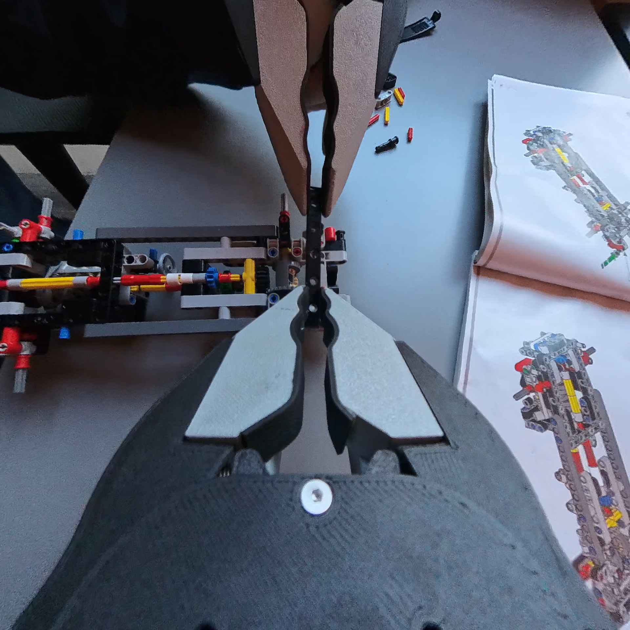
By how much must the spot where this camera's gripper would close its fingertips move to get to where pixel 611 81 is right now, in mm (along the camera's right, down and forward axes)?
(341, -254, 151)

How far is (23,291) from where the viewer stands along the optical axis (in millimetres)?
173

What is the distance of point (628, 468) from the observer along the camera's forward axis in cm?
16.3

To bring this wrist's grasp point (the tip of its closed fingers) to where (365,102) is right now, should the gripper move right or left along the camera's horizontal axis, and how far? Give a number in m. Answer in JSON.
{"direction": "right", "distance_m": 0.027}

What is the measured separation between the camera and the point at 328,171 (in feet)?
0.48

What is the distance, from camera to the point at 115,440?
0.18 metres

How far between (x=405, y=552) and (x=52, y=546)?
23.0cm

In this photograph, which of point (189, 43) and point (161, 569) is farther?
point (189, 43)

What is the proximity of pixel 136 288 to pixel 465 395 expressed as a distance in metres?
0.24

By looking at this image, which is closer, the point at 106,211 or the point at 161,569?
the point at 161,569

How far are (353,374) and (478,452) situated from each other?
3.6cm

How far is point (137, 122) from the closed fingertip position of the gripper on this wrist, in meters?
0.32

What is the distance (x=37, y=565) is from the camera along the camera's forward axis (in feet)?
0.51

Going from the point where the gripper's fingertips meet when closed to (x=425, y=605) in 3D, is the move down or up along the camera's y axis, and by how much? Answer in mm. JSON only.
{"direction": "down", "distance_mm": 56}

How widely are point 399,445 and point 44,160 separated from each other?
0.56 meters

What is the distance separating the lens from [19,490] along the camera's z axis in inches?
6.67

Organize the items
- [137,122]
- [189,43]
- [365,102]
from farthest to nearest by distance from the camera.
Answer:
[137,122]
[189,43]
[365,102]

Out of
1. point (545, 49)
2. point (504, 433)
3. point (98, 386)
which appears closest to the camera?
point (504, 433)

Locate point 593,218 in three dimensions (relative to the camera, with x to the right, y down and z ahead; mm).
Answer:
(223, -77, 212)

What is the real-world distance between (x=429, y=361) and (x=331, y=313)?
0.12 m

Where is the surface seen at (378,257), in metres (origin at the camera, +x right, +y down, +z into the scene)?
(0.055, -0.050, 0.228)

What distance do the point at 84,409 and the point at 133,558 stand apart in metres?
0.20

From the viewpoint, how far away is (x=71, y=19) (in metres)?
0.22

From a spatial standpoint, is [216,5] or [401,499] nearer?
[401,499]

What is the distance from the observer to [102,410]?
0.611ft

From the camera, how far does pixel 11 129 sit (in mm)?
314

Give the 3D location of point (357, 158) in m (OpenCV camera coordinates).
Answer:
(0.043, -0.159, 0.270)
